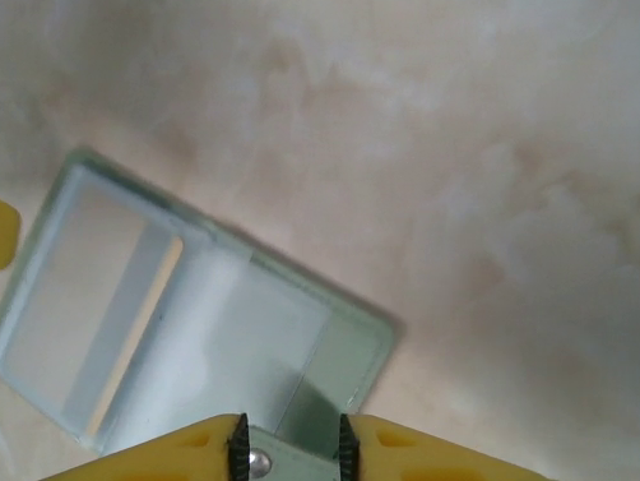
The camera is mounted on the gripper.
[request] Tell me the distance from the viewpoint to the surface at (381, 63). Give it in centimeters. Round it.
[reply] 18
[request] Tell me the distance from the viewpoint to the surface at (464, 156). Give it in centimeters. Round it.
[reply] 16
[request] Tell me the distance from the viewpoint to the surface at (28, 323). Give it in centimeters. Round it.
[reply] 21
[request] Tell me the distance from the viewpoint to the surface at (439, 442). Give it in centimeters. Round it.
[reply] 8
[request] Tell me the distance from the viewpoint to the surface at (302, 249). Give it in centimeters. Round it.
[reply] 18
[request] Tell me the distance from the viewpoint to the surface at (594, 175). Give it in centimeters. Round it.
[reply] 15
